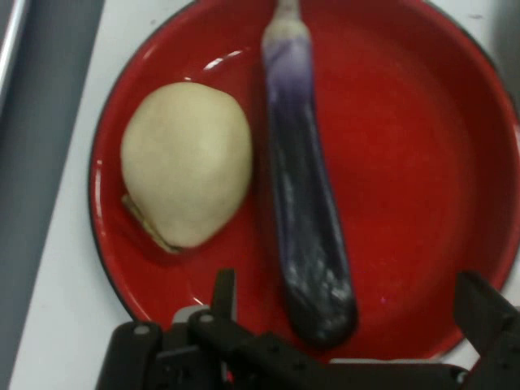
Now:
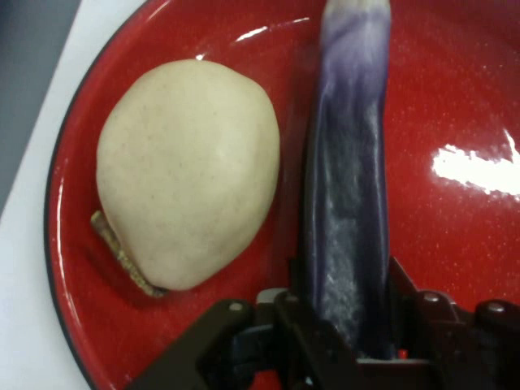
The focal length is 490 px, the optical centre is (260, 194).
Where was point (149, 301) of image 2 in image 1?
[168, 256]
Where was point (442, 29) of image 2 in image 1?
[365, 37]
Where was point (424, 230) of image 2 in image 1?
[363, 187]
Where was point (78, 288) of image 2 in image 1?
[117, 252]
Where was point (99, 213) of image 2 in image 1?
[127, 195]
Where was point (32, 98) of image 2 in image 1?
[67, 121]
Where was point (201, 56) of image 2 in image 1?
[186, 79]
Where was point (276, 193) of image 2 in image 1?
[254, 172]
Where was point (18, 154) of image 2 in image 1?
[61, 164]
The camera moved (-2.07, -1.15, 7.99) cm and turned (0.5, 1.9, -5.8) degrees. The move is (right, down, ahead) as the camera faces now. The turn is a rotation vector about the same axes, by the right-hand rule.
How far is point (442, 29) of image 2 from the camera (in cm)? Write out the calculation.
Match in image 1: (365, 37)
Lens distortion: small
Corrected for the turn = (365, 37) rotated by (-0.5, -1.9, 5.8) degrees = (363, 53)
Parallax in x = 363 - 442 = -79 px
Pixels from centre = 363 - 260 = 103 px
Depth = (focal length * move right - pixels from centre * move ahead) / parallax = (490 * (-2.07) - 103 * 7.99) / (-79) = (-1014.3 - 822.97) / (-79) = -1837.27 / (-79) = 23.3 cm
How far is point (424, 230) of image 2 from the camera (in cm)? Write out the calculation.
Match in image 1: (363, 187)
Lens distortion: small
Corrected for the turn = (363, 187) rotated by (-0.5, -1.9, 5.8) degrees = (346, 201)
Parallax in x = 346 - 424 = -78 px
Pixels from centre = 346 - 260 = 86 px
Depth = (focal length * move right - pixels from centre * move ahead) / parallax = (490 * (-2.07) - 86 * 7.99) / (-78) = (-1014.3 - 687.14) / (-78) = -1701.44 / (-78) = 21.8 cm
